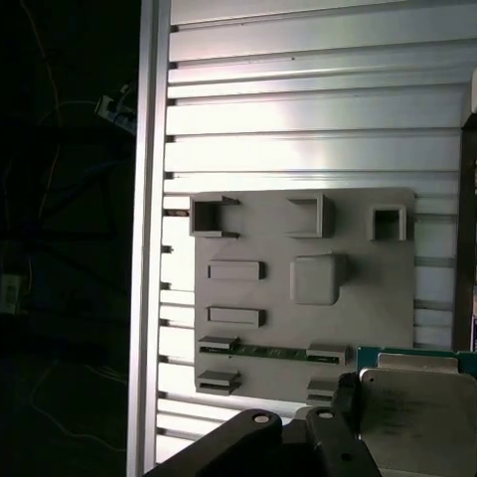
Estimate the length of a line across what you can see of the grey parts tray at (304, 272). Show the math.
Real span ≈ 21.5 cm
Edges: (196, 298), (413, 293)
Span in pixels = √((413 − 196)² + (298 − 293)²) = 217 px
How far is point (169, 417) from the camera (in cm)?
42.5
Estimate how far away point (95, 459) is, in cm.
134.4
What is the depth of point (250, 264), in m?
0.381
